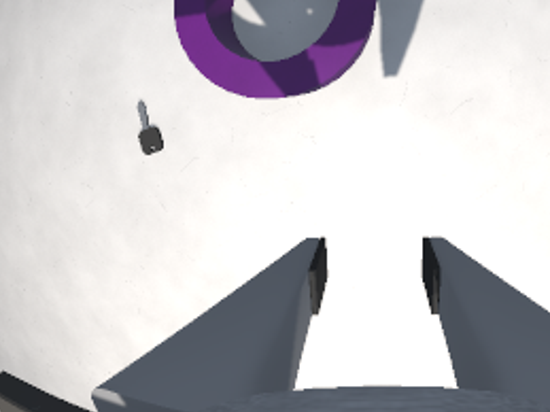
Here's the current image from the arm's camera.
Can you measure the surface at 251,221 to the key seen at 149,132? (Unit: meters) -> about 0.098 m
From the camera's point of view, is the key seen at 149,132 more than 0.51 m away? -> no
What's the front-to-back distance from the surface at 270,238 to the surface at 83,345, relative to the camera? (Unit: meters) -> about 0.094 m
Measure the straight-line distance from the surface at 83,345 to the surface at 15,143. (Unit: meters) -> about 0.211 m
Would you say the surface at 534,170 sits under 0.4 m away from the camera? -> yes
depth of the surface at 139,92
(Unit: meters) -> about 0.267 m
